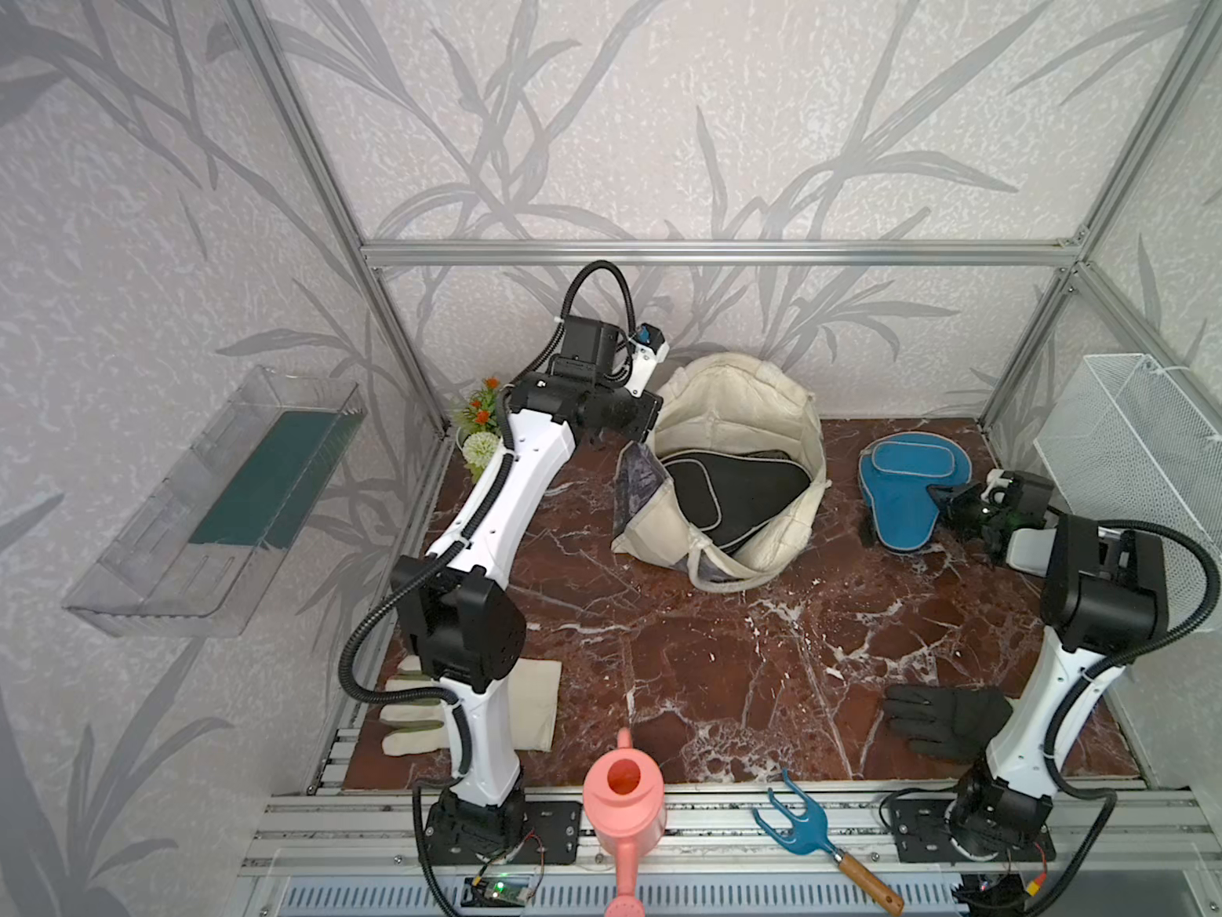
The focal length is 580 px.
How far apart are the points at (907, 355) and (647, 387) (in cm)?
64.8
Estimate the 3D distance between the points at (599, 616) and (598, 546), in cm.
13.6
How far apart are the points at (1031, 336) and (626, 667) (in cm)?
94.7
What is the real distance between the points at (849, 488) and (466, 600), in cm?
81.8
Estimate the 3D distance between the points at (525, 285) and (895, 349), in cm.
71.6
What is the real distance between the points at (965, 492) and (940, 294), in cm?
37.2
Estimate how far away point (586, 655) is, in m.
0.907
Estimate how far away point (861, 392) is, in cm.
122.6
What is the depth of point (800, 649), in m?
0.915
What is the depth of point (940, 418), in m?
1.259
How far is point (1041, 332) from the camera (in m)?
1.070
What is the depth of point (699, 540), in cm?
77.7
